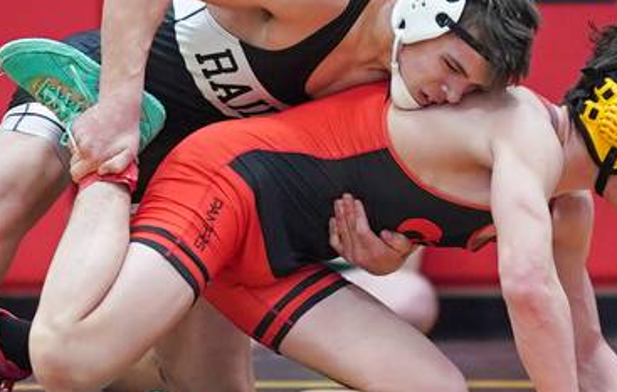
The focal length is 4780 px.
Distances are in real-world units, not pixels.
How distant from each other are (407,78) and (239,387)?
1171 mm

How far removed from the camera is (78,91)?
875cm

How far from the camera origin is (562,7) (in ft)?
52.4

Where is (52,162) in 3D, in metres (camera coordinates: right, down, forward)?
(-0.47, -0.06, 8.86)

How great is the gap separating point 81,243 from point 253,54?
76 centimetres

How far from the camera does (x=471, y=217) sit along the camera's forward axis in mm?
8777

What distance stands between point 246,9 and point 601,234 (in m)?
7.10

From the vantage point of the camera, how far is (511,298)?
26.3 feet

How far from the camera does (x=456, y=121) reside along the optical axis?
8.53m

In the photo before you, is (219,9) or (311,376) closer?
(219,9)

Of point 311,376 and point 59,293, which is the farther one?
point 311,376

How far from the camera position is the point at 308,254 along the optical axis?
29.5ft

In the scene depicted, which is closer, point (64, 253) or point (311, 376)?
point (64, 253)

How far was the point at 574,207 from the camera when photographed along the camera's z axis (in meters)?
8.97

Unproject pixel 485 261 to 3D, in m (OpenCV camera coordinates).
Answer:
(0.59, 0.22, 16.04)

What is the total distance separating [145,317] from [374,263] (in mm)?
709

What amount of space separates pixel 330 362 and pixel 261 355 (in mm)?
6067

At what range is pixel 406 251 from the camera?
8963 mm

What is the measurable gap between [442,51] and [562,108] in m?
0.36

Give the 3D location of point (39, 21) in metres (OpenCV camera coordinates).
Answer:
(-0.92, -0.60, 16.30)

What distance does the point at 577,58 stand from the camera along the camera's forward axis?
52.2 ft
